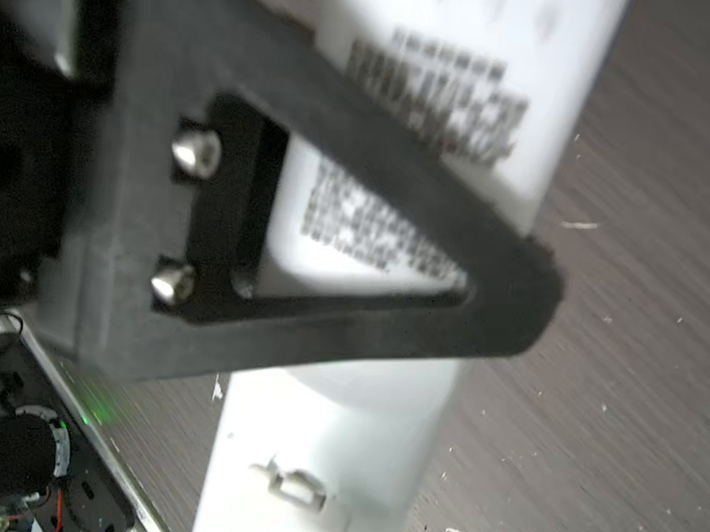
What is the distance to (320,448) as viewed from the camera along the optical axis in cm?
10.6

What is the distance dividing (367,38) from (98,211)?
0.05 meters

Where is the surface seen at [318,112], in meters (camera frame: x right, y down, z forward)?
(-0.005, -0.022, 0.077)

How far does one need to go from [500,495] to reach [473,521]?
25mm

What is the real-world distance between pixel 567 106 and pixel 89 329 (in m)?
0.09

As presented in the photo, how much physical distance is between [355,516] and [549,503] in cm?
26.5

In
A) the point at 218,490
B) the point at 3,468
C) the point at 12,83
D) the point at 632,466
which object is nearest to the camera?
the point at 12,83

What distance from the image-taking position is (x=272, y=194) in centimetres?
10.0

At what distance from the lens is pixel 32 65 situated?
71 millimetres

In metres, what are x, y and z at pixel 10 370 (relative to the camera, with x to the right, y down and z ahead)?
(-0.294, 0.085, 0.441)

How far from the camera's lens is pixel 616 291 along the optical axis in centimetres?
31.7

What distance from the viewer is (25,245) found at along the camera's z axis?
3.12 inches

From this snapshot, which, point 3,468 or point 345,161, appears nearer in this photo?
point 345,161

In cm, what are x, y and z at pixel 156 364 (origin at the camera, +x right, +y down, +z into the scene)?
(-3.5, 1.6, 8.9)

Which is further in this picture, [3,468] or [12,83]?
[3,468]

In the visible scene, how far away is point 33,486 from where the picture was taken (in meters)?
0.40

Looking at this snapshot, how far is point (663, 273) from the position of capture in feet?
1.02

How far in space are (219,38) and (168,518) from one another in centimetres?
41.2

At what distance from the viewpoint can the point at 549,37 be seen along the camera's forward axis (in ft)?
0.26

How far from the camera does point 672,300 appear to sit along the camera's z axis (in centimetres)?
30.7

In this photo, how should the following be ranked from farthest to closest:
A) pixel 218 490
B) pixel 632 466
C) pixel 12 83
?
1. pixel 632 466
2. pixel 218 490
3. pixel 12 83

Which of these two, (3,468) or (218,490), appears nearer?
(218,490)

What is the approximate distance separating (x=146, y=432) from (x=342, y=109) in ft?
1.32
